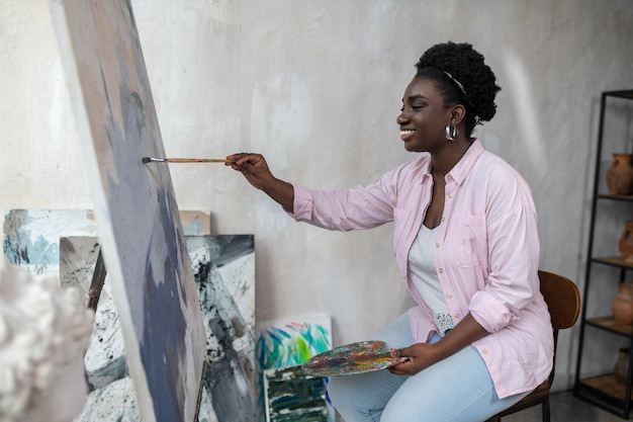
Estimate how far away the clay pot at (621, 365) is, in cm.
283.4
